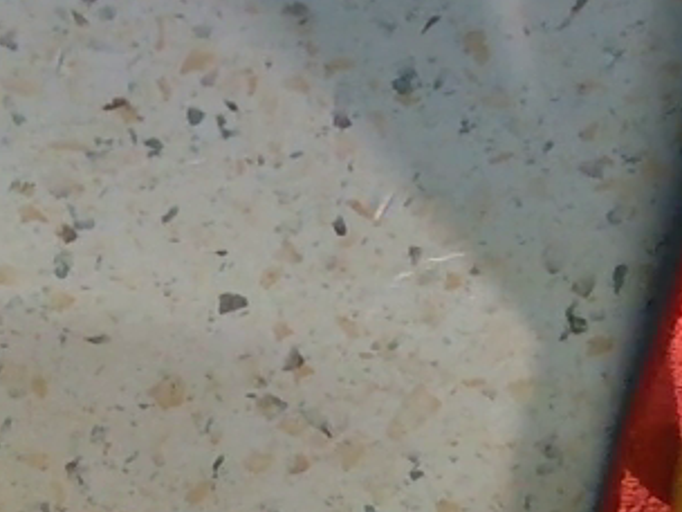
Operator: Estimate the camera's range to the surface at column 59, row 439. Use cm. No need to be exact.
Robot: 9 cm
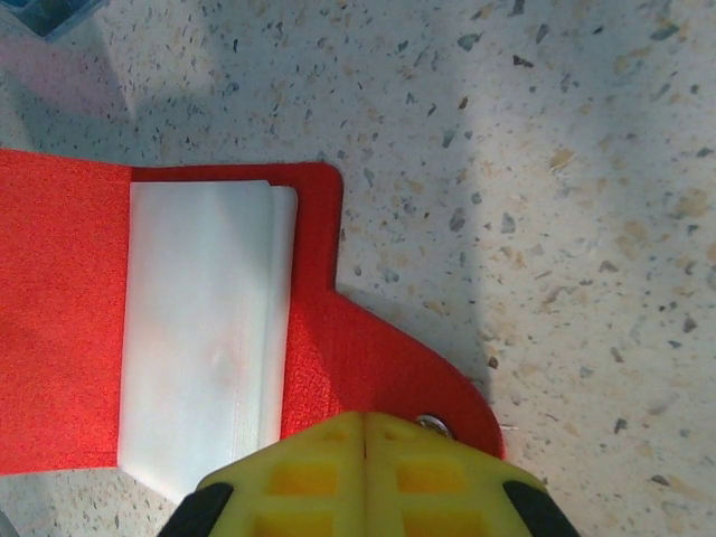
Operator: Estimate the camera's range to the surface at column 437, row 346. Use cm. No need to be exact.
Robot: 9 cm
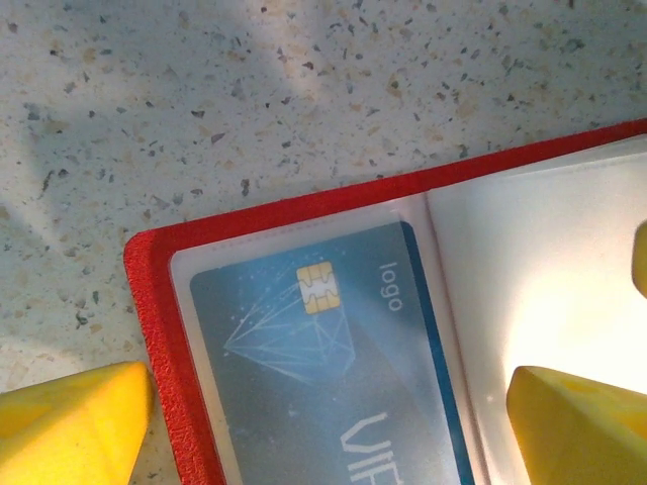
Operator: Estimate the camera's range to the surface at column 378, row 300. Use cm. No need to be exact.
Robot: 9 cm
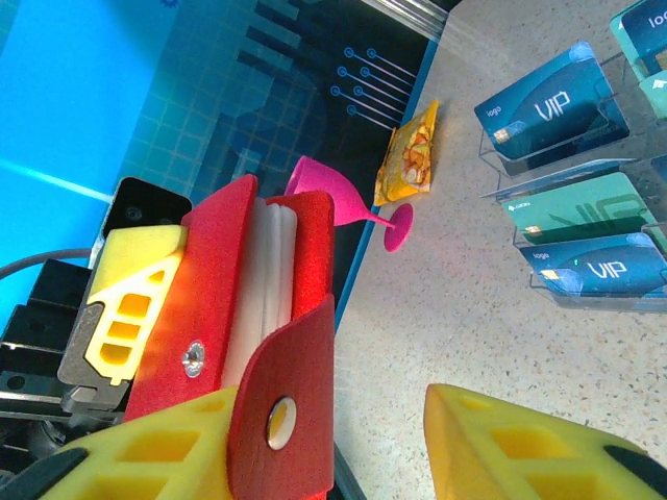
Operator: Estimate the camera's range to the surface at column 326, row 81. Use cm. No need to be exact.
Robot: 72 cm
